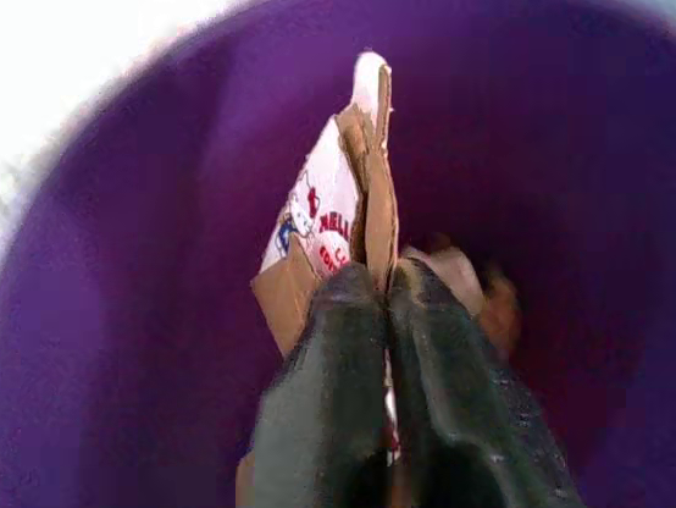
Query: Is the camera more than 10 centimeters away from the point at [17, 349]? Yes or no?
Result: yes
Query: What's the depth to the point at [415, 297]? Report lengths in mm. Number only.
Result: 79
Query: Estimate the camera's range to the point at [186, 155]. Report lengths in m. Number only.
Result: 0.225
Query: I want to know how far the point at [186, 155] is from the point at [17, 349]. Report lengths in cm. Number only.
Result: 10.5
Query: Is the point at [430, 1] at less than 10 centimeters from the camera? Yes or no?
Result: no
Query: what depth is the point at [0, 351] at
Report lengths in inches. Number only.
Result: 6.3
